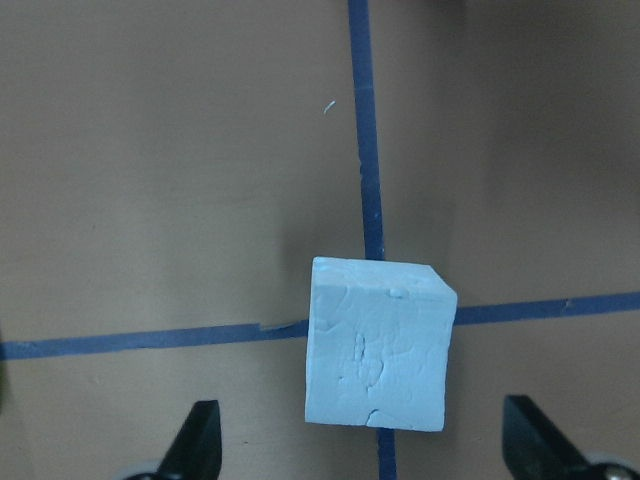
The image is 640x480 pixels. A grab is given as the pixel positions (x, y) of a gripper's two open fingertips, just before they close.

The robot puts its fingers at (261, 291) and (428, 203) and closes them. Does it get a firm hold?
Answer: No

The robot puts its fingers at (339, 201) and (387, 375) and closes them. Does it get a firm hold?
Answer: No

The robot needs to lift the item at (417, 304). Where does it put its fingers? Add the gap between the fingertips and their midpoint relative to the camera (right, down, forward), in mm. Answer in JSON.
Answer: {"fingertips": [[286, 327], [455, 338]], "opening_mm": 79, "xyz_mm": [23, 43, 218]}

